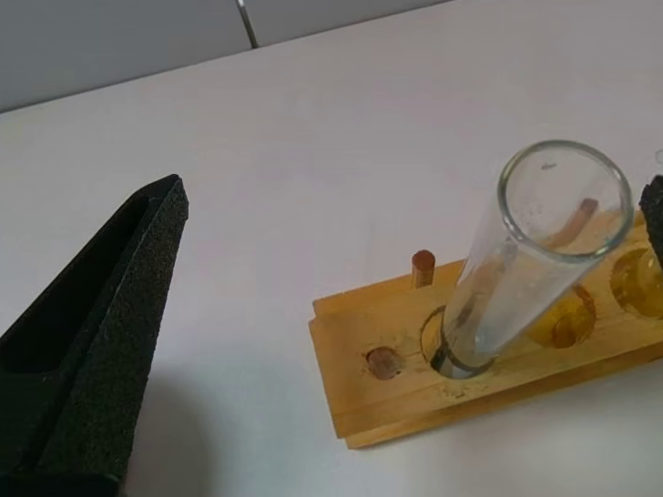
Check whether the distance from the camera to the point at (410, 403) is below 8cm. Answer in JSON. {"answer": false}
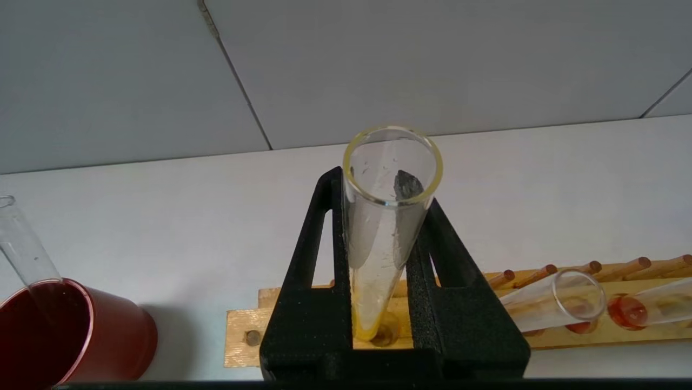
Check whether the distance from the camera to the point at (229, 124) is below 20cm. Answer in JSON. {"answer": false}
